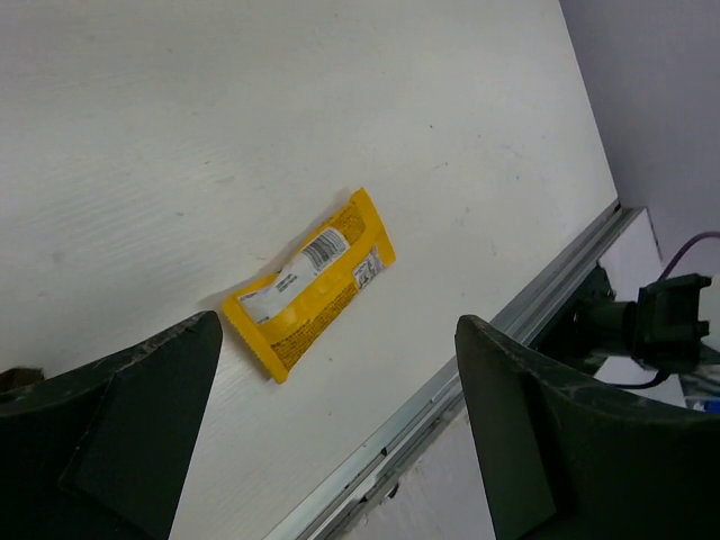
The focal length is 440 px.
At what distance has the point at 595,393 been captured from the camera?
0.081 m

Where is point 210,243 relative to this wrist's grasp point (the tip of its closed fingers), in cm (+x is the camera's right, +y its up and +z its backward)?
(-8.0, 3.5, -11.9)

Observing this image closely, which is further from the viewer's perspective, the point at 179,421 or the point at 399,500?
the point at 399,500

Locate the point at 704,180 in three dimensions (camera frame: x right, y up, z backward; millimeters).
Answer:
(489, 130, -605)

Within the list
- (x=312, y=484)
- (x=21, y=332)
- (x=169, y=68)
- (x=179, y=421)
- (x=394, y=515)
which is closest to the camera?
(x=179, y=421)

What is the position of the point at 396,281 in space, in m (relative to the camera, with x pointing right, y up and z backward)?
(0.036, -0.006, -0.358)

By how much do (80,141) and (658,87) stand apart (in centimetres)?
68.5

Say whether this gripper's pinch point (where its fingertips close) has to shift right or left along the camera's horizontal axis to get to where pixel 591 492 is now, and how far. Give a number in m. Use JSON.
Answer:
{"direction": "right", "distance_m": 0.041}

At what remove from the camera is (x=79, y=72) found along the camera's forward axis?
9.17 inches

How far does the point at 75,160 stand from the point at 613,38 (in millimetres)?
671

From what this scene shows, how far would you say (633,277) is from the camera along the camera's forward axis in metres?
0.633

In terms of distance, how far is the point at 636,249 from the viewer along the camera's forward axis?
647 mm

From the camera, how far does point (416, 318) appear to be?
369mm

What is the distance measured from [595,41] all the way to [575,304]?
0.378 metres

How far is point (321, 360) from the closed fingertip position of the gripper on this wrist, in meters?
0.166

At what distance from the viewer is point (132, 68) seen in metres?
0.249

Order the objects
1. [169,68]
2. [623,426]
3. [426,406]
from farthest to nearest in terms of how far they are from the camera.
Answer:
[426,406], [169,68], [623,426]

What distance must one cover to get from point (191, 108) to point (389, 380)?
0.777 ft

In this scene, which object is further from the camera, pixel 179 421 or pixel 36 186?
pixel 36 186

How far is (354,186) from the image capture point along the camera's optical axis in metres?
0.341

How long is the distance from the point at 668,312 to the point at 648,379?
28.1 cm

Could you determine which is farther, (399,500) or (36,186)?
(399,500)

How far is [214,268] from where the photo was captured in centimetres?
26.8

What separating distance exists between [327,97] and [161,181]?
0.476ft

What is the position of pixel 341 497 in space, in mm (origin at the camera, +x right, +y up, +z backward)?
(-7, -159, -312)

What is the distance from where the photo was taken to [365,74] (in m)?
0.357

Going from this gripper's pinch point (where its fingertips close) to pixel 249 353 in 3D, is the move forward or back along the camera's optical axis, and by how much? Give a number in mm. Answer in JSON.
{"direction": "forward", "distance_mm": 128}
